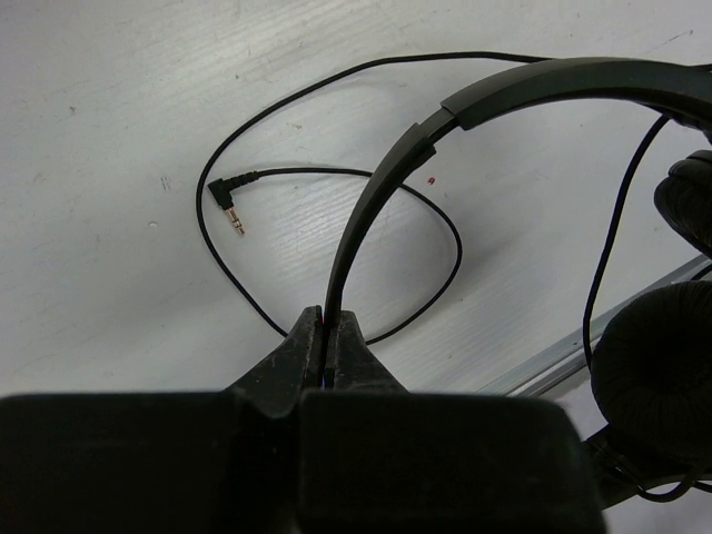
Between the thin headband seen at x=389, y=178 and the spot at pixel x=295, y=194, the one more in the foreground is the thin headband seen at x=389, y=178.
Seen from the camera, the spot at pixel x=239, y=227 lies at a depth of 8.4 in.
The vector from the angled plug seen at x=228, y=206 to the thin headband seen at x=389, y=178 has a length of 4.7 in.
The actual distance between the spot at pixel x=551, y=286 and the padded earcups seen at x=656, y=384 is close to 5.4 in.
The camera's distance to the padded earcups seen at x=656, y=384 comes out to 6.1 in.
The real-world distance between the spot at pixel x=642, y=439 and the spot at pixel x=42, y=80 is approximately 10.5 in.
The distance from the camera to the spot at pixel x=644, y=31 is 9.9 in.
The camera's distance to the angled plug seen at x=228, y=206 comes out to 8.1 in.
